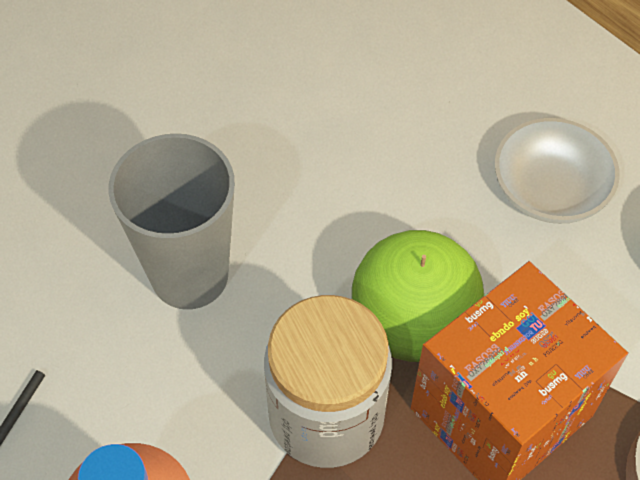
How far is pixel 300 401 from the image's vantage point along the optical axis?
0.585 metres

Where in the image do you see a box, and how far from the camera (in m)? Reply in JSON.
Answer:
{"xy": [514, 376], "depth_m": 0.591}

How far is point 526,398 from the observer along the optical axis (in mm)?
585

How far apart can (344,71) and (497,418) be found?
0.336 meters

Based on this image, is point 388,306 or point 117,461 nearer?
point 117,461

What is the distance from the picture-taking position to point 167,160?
2.202 feet

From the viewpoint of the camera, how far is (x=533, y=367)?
594mm

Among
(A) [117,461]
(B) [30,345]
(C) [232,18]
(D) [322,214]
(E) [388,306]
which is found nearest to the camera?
(A) [117,461]

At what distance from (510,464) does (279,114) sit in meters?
0.322

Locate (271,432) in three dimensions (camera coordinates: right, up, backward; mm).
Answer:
(-30, -118, -674)

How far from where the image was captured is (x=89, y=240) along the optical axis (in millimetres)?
745

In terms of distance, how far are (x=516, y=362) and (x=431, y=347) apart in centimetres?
4.6

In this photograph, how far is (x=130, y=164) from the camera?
0.654 metres

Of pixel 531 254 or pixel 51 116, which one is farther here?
pixel 51 116

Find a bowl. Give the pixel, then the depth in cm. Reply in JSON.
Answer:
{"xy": [556, 170], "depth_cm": 77.1}

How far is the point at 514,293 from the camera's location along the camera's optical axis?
2.026 feet

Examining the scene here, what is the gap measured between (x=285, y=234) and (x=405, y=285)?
0.132 meters

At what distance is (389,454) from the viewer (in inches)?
26.21

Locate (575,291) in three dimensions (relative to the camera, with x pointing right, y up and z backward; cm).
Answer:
(16.8, -3.4, -72.6)
